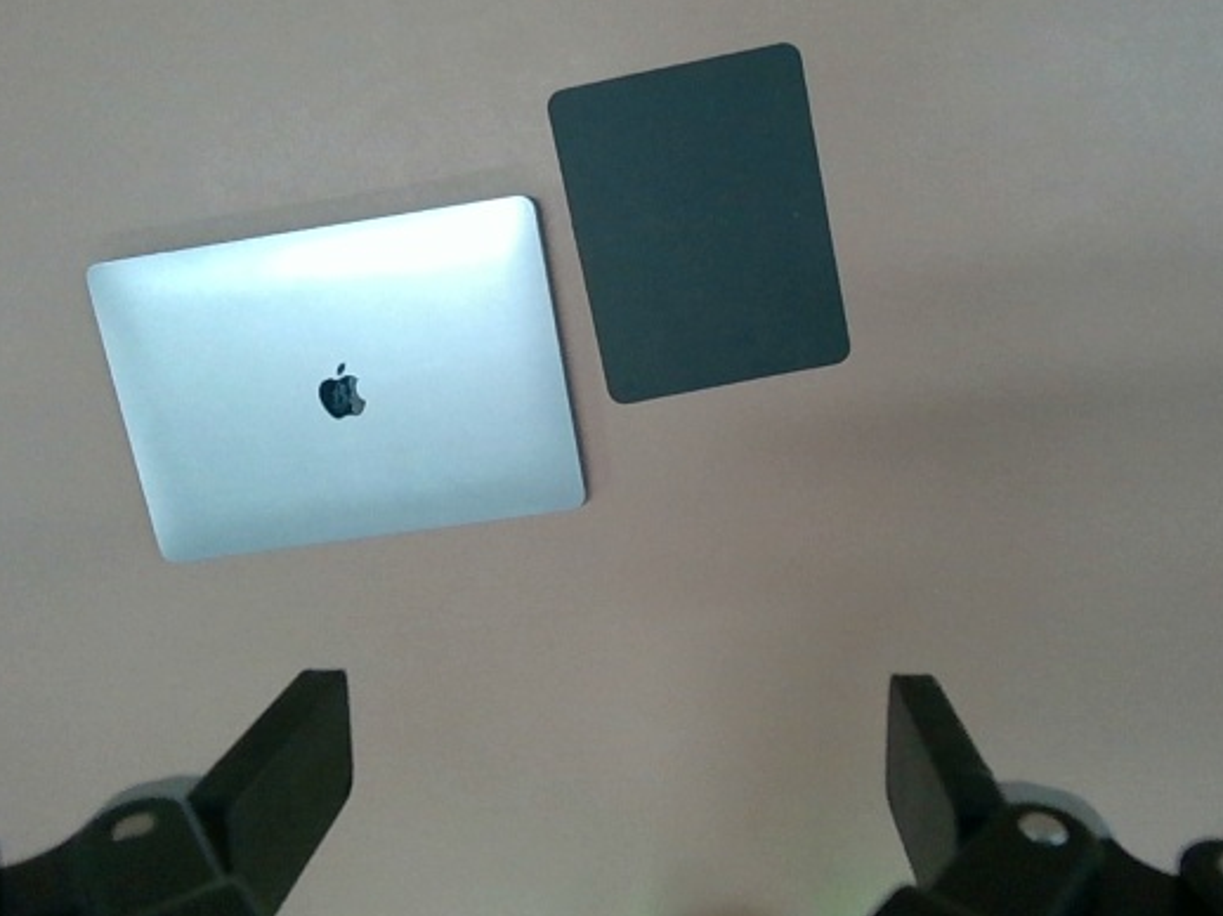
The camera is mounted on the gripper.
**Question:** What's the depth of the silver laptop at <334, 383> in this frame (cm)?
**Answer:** Maybe 61.4 centimetres.

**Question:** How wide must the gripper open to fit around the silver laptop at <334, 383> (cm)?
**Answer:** Roughly 21.2 centimetres.

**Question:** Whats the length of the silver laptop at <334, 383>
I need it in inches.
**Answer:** Roughly 12.0 inches.

